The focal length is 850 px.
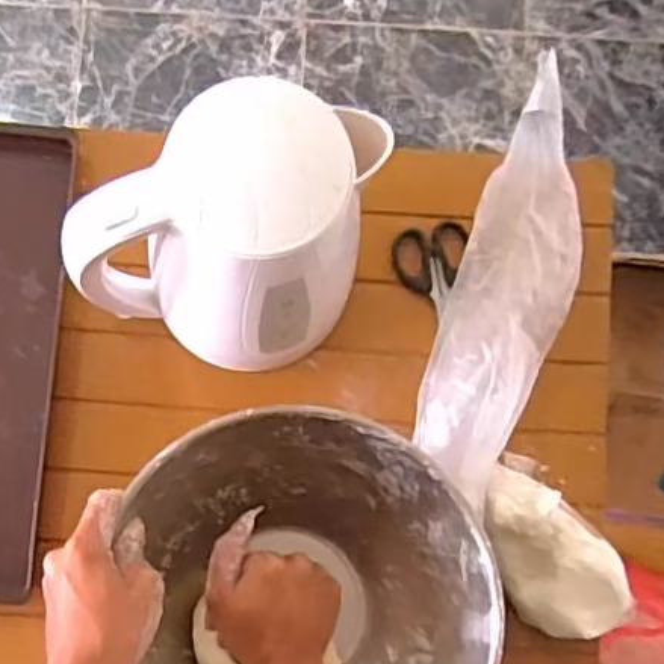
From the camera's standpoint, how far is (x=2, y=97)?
146.5 centimetres

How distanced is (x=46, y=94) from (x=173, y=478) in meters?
1.119

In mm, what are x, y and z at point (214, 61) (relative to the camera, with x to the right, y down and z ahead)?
(-216, -455, 1543)

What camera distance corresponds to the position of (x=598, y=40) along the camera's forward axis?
161.0cm

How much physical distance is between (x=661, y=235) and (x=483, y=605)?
1126 millimetres

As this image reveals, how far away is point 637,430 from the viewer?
0.860 m

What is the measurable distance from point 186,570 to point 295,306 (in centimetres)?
22.3

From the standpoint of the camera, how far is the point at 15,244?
2.142 ft

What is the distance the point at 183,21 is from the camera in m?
1.550

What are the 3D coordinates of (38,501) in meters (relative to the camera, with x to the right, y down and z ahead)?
(-0.222, 0.128, 0.601)

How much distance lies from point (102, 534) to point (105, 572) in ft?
0.090

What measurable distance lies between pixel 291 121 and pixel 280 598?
0.971 ft

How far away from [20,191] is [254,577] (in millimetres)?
355

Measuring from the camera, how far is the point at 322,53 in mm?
1554

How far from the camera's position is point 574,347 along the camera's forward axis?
683mm

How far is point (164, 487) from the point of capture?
1.842 ft

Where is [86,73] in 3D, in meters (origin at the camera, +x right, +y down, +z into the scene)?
(-0.434, -0.437, 1.511)

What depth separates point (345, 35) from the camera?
1.570 m
